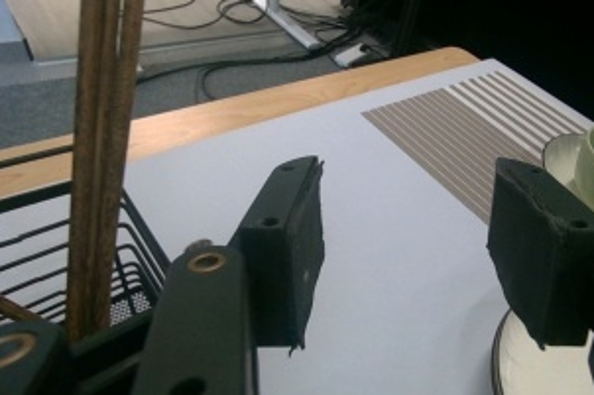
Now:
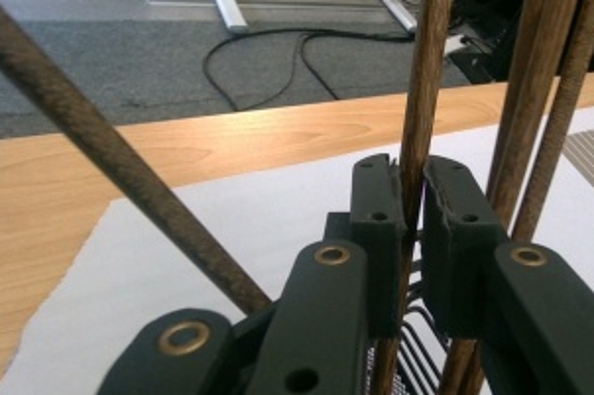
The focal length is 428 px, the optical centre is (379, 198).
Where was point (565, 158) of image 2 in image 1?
[373, 125]
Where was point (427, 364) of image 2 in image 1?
hidden
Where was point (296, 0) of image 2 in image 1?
[191, 39]
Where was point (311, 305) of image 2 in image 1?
on the gripper
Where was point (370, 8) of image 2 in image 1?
[269, 34]
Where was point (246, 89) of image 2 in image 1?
hidden
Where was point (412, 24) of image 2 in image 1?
[310, 42]
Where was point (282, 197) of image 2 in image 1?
hidden
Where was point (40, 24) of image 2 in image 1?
out of view
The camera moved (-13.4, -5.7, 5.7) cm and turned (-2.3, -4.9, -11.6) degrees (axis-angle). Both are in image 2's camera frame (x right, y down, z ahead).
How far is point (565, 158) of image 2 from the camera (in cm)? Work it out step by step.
In image 1: (373, 125)
Lens distortion: small
Corrected for the turn = (373, 125) rotated by (2.3, 4.9, 11.6) degrees = (426, 111)
Parallax in x = 426 - 565 = -139 px
Pixels from centre = 426 - 379 = 47 px
Depth = (focal length * move right - pixels from centre * move ahead) / parallax = (428 * (-13.4) - 47 * 5.7) / (-139) = (-5735.2 - 267.9) / (-139) = -6003.1 / (-139) = 43.2 cm
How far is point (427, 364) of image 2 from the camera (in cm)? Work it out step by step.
In image 1: hidden, so can't triangulate
Estimated depth ~ 25.0 cm
